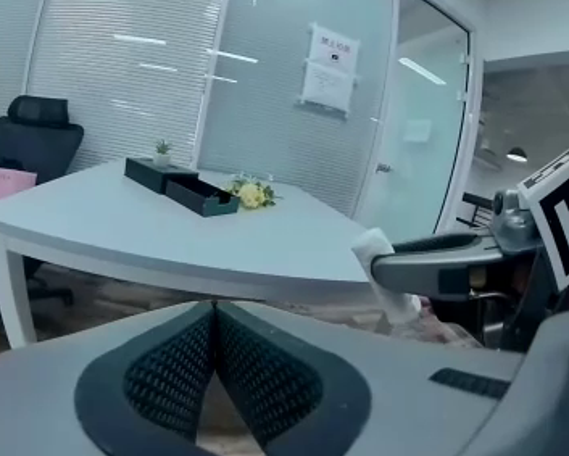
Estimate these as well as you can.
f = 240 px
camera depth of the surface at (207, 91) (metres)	1.1
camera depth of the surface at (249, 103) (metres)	1.3
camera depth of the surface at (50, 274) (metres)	1.0
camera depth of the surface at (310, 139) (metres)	1.5
